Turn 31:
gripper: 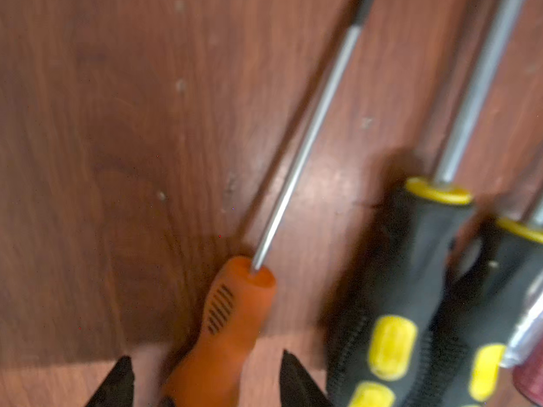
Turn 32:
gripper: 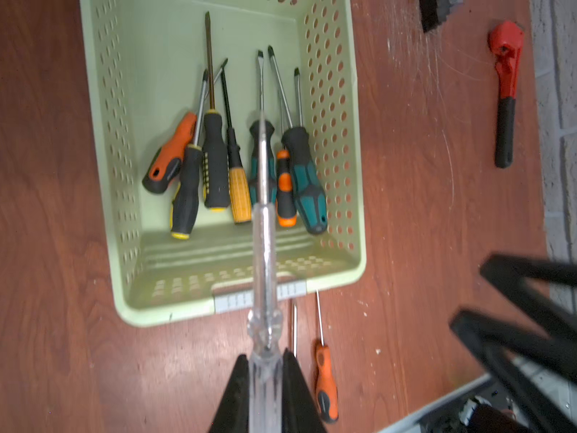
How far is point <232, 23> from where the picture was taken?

Around 26.8 cm.

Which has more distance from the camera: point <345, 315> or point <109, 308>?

The farther one is point <345, 315>.

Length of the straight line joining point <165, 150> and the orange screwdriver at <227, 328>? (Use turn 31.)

roughly 5.1 cm

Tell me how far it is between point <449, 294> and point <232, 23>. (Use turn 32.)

Straight line: 47.6 cm.

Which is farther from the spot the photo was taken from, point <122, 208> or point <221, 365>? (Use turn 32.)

Point <221, 365>, it's more distant.

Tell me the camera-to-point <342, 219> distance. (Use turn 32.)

Somewhere near 26.1 cm.

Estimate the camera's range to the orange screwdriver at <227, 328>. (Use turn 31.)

8.6 cm, roughly.

